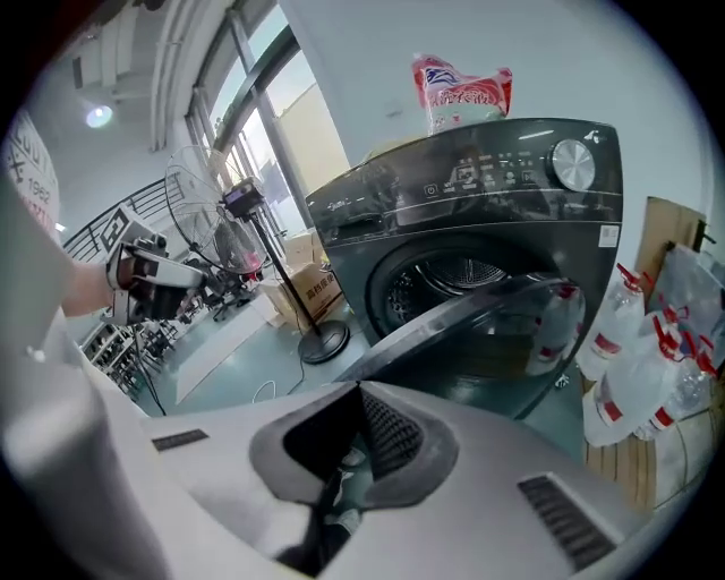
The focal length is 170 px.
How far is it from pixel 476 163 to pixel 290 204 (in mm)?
2183

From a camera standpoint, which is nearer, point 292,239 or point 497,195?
point 497,195

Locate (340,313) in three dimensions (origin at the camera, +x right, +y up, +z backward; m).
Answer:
(-0.191, -0.150, -1.446)

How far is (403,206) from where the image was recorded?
9.88 inches

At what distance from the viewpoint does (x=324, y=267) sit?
3.514ft

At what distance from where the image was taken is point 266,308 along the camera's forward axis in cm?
213.7

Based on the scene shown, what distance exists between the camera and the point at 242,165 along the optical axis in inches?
70.90

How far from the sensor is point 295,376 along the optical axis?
1.049 m

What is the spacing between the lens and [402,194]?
24.0 centimetres

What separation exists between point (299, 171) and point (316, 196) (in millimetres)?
1682

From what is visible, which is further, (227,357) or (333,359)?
(227,357)

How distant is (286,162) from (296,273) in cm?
133.7

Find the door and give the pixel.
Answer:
(475,322)

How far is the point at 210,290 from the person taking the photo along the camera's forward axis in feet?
8.866

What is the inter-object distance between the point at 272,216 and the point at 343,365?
2164 millimetres

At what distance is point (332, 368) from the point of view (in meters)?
1.004

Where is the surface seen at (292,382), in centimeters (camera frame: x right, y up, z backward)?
(-46.2, -57.3, -101.6)

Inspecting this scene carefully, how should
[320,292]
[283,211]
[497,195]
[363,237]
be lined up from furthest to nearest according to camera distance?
[283,211] > [320,292] > [363,237] > [497,195]
